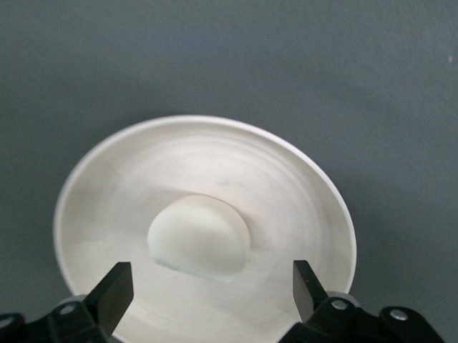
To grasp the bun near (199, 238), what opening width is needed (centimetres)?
7.0

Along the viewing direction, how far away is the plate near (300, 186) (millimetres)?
179

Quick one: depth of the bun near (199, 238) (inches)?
7.4

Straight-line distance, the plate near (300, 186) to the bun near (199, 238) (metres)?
0.076

